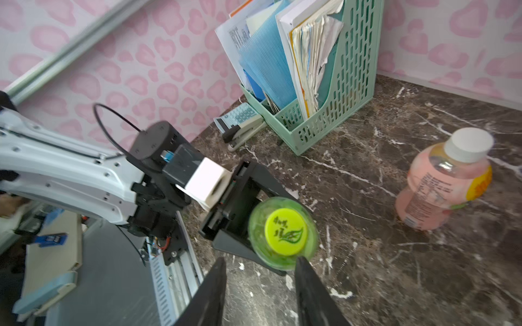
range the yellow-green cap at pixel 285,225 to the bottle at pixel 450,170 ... 21.2 cm.
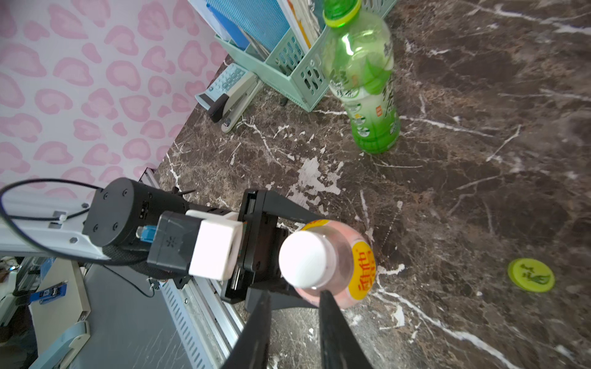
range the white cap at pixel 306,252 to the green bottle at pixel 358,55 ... 16.4 cm.
